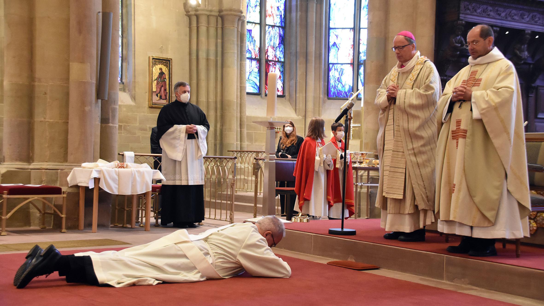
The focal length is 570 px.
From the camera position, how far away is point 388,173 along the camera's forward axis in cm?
515

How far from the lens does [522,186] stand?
425 cm

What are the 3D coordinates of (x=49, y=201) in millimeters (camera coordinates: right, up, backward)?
(-2966, -641, -7523)

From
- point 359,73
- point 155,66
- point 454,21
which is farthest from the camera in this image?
point 359,73

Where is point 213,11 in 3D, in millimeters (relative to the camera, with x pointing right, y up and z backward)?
(-1519, 3664, -14641)

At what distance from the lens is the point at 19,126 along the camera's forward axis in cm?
756

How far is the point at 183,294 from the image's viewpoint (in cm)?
353

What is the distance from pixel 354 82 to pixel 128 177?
1106cm

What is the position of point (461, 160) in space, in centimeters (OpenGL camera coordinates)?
(148, -6, -439)

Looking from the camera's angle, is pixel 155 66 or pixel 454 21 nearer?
pixel 454 21

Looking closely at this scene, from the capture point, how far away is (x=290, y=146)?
10.4 meters

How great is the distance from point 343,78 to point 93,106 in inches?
427

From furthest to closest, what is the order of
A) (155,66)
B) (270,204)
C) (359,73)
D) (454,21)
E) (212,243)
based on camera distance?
(359,73), (155,66), (454,21), (270,204), (212,243)

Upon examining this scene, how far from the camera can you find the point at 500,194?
425 cm

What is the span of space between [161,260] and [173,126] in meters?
4.33

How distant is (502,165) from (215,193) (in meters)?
5.84

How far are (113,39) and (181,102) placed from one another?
1387 mm

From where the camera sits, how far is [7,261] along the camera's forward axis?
15.4 feet

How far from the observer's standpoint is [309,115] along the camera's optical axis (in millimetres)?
16750

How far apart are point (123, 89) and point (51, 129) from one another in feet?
22.3

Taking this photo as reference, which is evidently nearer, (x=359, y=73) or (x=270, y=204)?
(x=270, y=204)

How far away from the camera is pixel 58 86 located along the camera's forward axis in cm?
764

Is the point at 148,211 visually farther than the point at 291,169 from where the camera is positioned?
No
